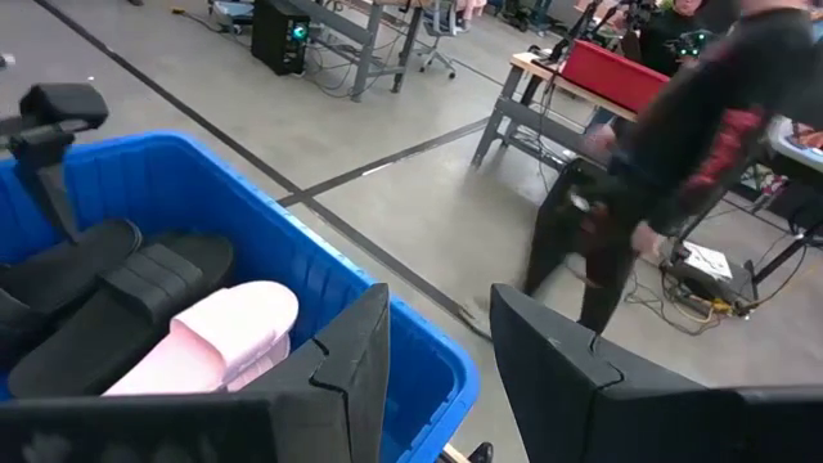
| jaw tips to the pink slide near [224, 345] forward along the gripper's pointing direction | 29.5 centimeters |
| Wrist camera up/down from the gripper axis toward the pink slide near [224, 345] | Down |
| TCP lateral offset to the pink slide near [224, 345] | Left 21.7 centimeters |
